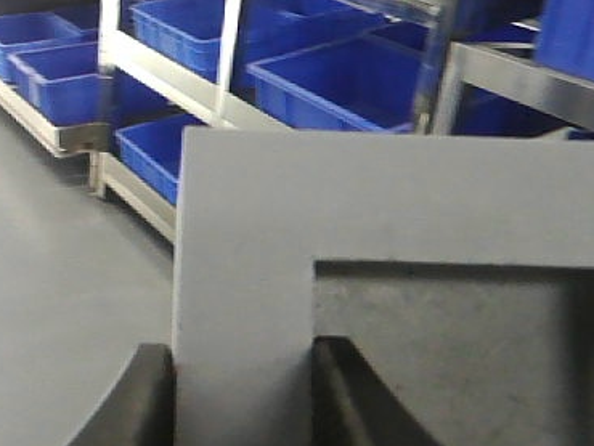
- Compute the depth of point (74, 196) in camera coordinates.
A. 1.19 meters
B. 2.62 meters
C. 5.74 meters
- B
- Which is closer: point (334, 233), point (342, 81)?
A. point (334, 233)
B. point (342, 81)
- A
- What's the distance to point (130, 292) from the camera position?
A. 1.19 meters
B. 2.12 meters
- B
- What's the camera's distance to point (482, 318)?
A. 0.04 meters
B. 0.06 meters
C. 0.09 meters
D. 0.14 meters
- D
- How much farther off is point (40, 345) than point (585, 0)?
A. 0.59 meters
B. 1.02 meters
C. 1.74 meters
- A
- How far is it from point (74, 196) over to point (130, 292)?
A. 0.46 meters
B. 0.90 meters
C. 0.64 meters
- C
